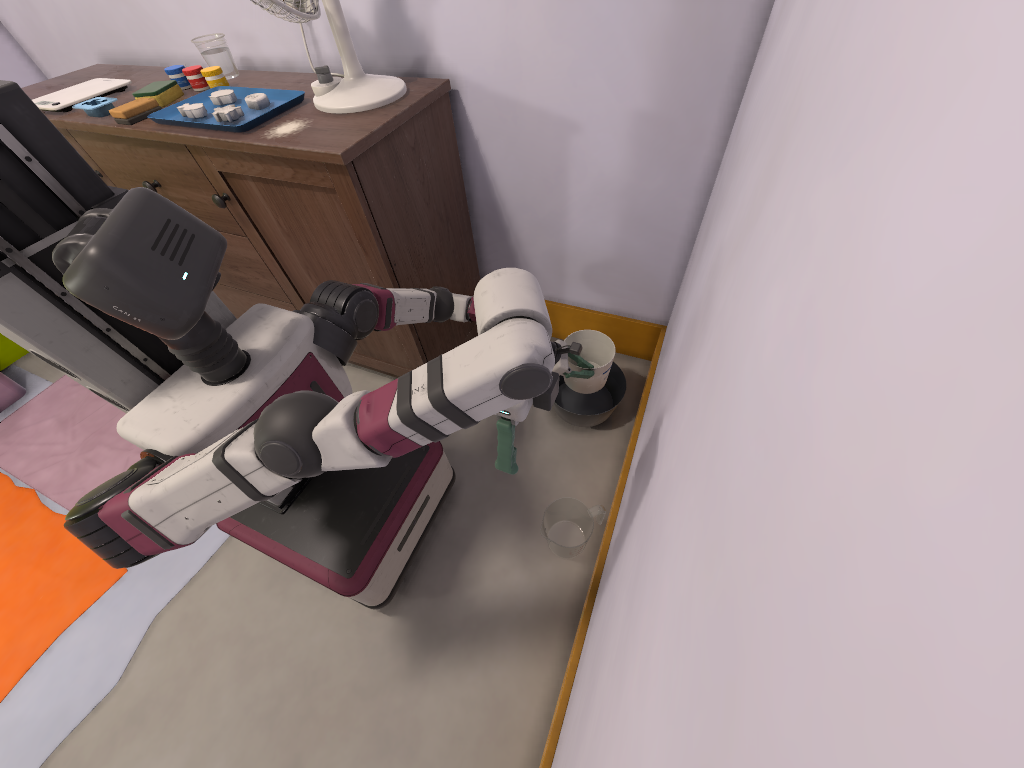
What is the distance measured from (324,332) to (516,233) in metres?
0.763

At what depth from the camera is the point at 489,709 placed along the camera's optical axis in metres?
0.836

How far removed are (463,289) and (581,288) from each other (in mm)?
392

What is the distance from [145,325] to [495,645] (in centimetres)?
90.3

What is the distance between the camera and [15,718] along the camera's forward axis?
0.888 m

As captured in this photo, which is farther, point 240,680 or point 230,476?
point 240,680

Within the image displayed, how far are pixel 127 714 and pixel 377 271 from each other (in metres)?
1.156

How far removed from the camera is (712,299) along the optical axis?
34.1 centimetres

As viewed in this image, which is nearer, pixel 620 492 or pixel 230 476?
pixel 230 476

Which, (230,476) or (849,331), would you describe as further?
(230,476)

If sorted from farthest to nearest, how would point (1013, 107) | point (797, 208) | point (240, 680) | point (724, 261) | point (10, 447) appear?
point (10, 447), point (240, 680), point (724, 261), point (797, 208), point (1013, 107)

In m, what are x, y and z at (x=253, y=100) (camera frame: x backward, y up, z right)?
(-0.874, 0.637, -0.581)

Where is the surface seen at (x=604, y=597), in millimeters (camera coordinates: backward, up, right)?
(-580, -318, 138)

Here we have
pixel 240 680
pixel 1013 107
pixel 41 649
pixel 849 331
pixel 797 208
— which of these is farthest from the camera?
pixel 41 649

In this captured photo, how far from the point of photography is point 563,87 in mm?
873

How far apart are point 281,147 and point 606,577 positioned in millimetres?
1001

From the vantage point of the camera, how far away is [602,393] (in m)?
1.311

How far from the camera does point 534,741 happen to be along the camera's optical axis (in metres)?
0.800

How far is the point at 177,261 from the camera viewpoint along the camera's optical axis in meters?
0.417

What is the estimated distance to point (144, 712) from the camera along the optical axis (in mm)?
878

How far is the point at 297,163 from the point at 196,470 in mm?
676

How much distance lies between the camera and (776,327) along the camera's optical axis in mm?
142

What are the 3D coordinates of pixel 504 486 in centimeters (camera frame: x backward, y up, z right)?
(-114.0, -30.0, -2.2)
